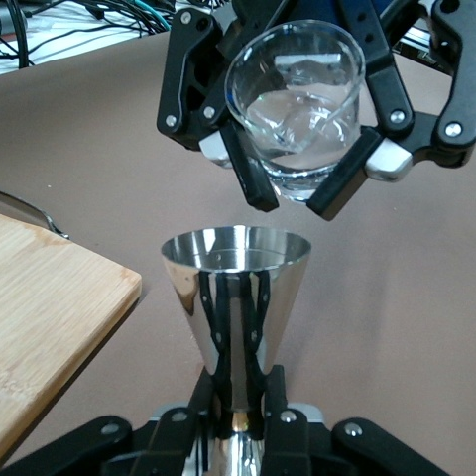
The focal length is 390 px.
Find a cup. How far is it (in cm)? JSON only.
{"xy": [296, 78], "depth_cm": 16.1}
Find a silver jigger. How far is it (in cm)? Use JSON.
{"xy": [236, 277], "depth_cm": 10.1}
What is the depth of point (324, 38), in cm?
15.2
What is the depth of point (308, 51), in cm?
15.6
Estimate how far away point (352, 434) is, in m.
0.106
